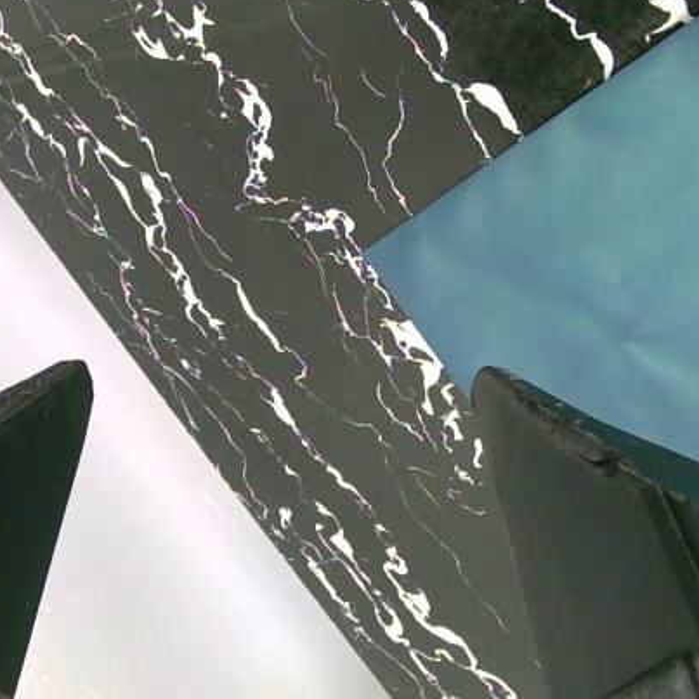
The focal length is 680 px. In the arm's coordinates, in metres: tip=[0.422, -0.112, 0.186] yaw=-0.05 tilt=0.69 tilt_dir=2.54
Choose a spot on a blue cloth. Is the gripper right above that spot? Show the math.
Blue cloth: pixel (640, 261)
Where the gripper would land: (532, 165)
Offset right in the picture ≈ 0.048 m
Offset up in the picture ≈ -0.028 m
Picture right, in the arm's axes = (cos(yaw), sin(yaw)) = (cos(-0.05), sin(-0.05)) = (0.999, -0.050)
Picture up, in the arm's axes = (-sin(yaw), cos(yaw)) = (0.050, 0.999)
Move = offset right * picture right + offset up * picture up = 0.048 * (0.999, -0.050) + (-0.028) * (0.050, 0.999) = (0.047, -0.030) m
Goal = tip + move = (0.422, -0.112) + (0.047, -0.030) = (0.469, -0.142) m
Length of the move = sqrt(0.047^2 + (-0.030)^2) = 0.056 m
Lined up (within 0.02 m)? 0.056 >= 0.02, so no
